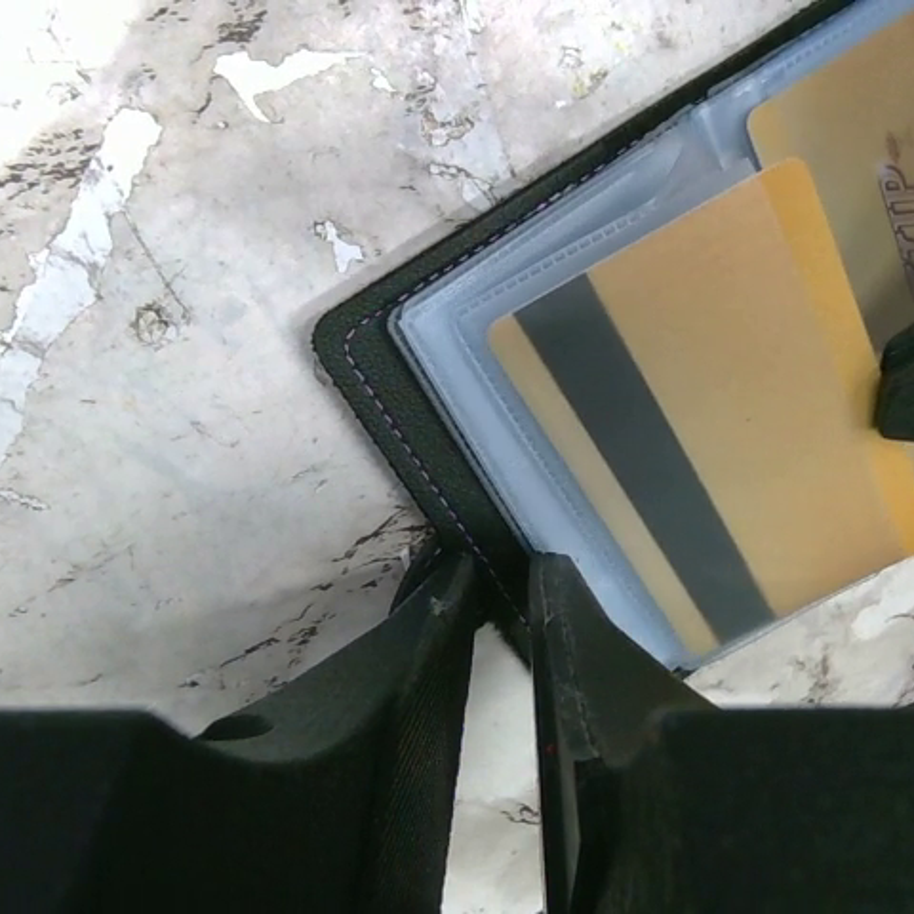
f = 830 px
Suppose someone pokes the gold card located at (x=692, y=370) so it slides right in the picture; does it go away from the centre or toward the centre of the frame?
A. away from the centre
B. toward the centre
A
Should someone behind the camera, looking the same way, grab the card holder located at (x=676, y=157) with their right or left hand if they want to reach across their body?
A. left
B. right
A
Sweeping your eyes across from the left edge, would the card holder located at (x=676, y=157) be seen after or before the midpoint?
A. before
B. after
B
If the arm reached for the image centre instead of the gold card located at (x=692, y=370), which way would it need to shift to reach the gold card located at (x=692, y=370), left or right?
A. left
B. right
B
